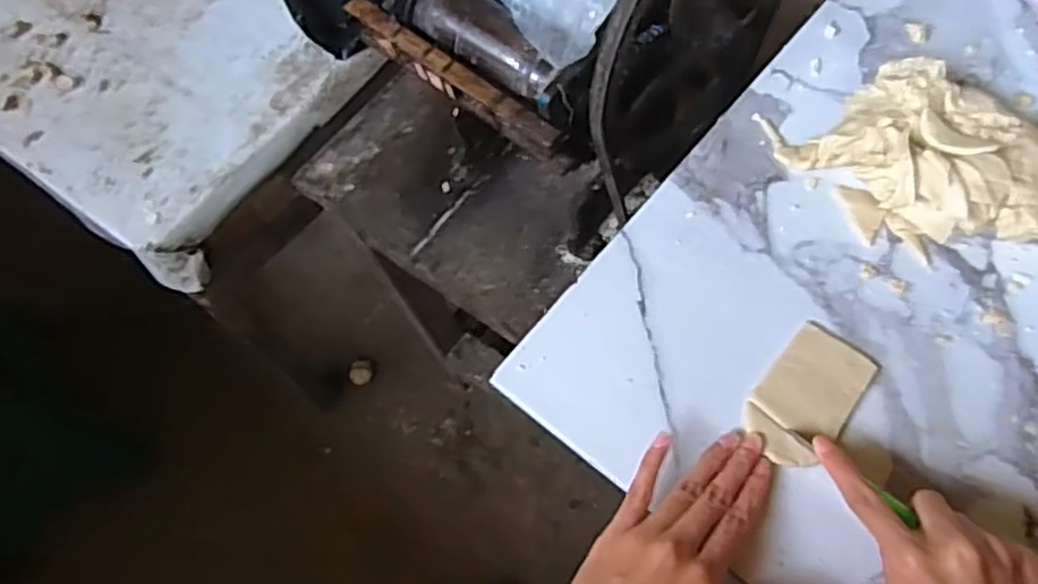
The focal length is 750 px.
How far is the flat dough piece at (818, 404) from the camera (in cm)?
45.1
